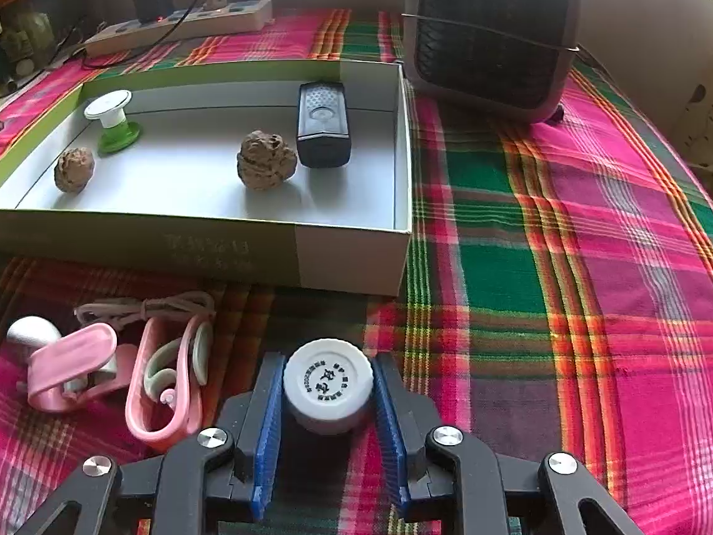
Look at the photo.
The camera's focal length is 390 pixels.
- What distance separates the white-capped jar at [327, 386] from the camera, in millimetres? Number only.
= 109
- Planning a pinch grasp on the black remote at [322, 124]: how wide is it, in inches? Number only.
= 1.0
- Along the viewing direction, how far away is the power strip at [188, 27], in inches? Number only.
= 14.8
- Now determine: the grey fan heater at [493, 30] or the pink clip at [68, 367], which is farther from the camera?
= grey fan heater
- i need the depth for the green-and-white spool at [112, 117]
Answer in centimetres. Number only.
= 20.5
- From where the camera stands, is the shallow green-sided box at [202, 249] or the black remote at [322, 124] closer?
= shallow green-sided box
